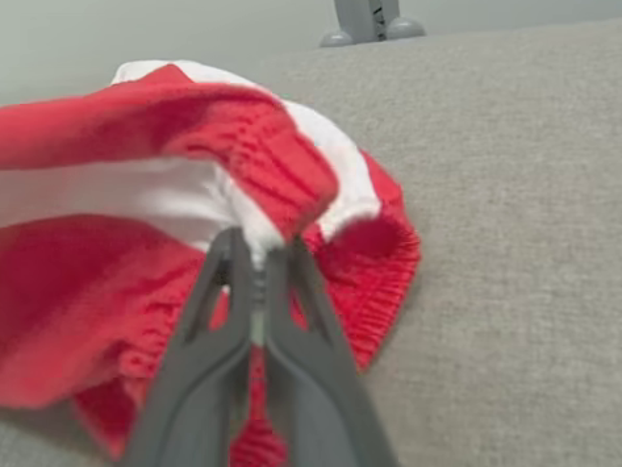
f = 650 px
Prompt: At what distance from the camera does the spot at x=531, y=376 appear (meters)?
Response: Around 0.181 meters.

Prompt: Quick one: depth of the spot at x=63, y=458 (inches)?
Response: Its depth is about 7.8 inches.

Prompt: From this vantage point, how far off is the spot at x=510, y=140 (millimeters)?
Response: I'd estimate 266 millimeters.

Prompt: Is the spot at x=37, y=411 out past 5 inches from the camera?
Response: Yes

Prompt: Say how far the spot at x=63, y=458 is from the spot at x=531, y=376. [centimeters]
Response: They're about 14.2 centimeters apart.

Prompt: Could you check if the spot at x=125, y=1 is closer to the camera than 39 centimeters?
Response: No

